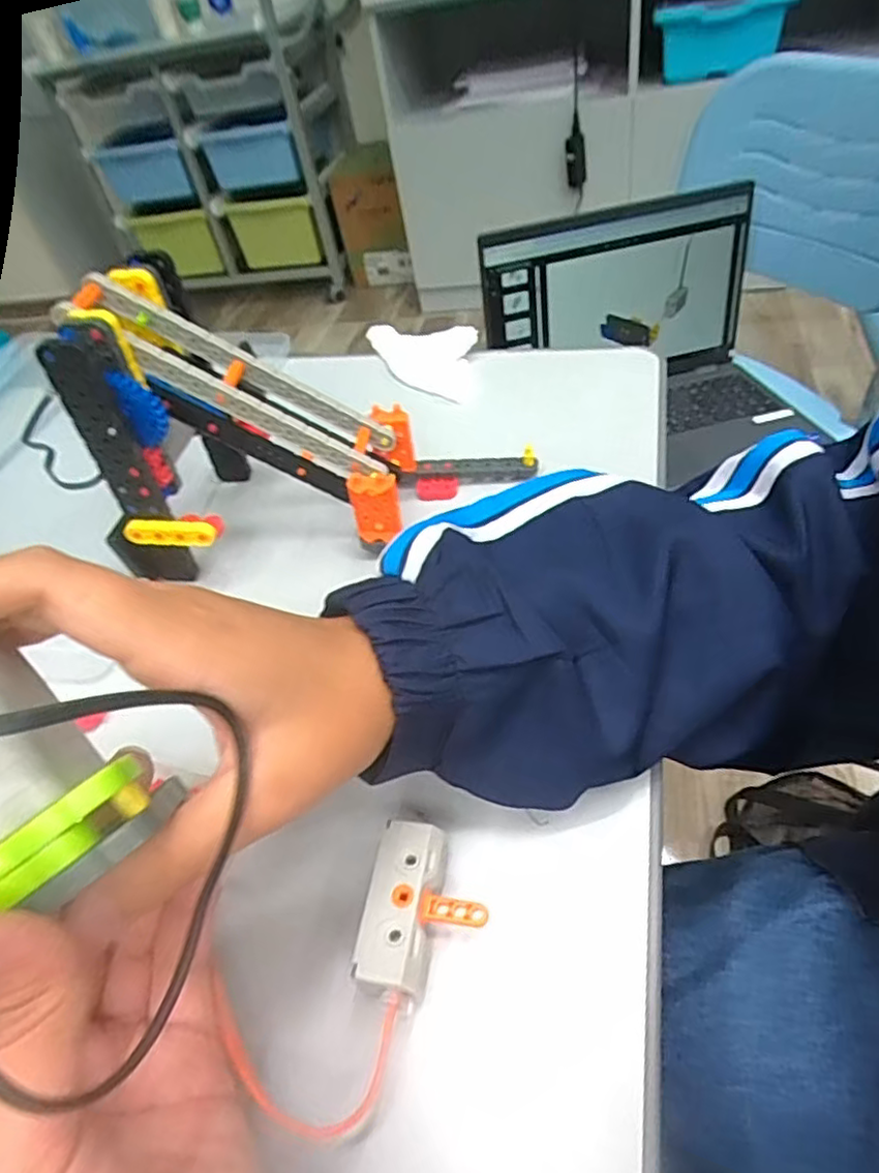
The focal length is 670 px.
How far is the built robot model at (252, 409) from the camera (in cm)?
36.2
